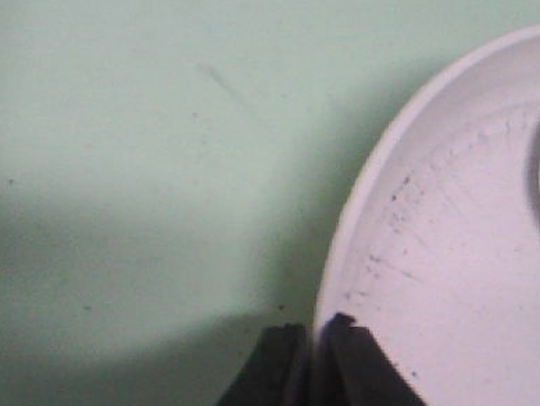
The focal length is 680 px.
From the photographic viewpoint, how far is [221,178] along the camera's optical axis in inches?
5.91

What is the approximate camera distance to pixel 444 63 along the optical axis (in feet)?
0.66

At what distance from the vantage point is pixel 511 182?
18.8 centimetres

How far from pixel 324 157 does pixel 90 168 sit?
0.185ft

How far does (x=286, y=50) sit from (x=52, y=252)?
7.8cm

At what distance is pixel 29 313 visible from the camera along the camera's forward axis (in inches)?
4.83

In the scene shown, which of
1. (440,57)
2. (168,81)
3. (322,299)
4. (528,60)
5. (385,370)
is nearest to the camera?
(385,370)

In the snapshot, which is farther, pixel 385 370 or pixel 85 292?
pixel 85 292

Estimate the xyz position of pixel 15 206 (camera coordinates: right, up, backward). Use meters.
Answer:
(-0.046, -0.001, -0.128)

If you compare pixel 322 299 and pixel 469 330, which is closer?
pixel 322 299

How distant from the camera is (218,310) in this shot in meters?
0.14

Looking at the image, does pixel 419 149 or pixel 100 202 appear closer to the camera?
pixel 100 202

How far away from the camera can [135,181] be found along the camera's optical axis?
0.14 m

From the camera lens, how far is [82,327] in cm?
12.6

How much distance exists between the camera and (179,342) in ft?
0.44

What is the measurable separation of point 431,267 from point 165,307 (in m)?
0.07

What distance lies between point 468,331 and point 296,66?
80mm

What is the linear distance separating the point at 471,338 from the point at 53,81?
0.373 ft

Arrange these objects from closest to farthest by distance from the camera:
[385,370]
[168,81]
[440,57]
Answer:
[385,370]
[168,81]
[440,57]

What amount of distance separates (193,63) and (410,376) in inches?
3.44

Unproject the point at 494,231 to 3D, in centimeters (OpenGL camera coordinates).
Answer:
(6.1, -0.8, -18.1)

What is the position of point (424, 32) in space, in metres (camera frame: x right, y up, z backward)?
(0.046, 0.051, -0.201)

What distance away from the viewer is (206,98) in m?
0.16
